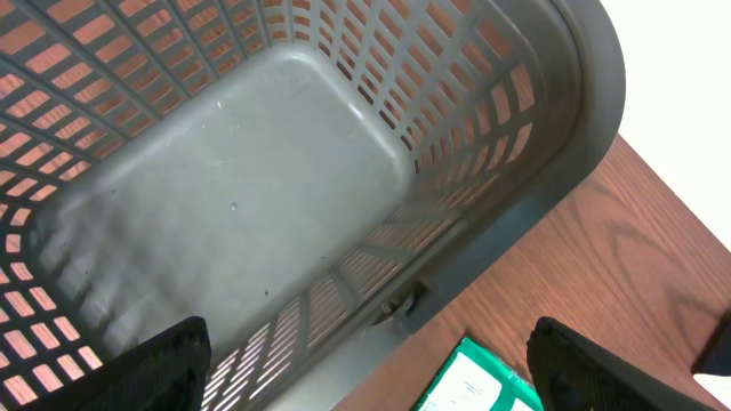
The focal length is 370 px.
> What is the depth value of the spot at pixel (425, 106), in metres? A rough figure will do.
About 0.36 metres.
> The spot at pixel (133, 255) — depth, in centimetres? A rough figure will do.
Close to 38 centimetres.
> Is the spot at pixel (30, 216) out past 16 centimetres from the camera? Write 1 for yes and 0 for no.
1
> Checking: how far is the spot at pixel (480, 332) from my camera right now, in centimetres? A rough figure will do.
I'd estimate 43 centimetres.
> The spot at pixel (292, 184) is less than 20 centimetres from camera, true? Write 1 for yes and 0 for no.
0
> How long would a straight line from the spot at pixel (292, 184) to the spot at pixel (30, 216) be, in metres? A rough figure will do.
I'd say 0.26 metres.
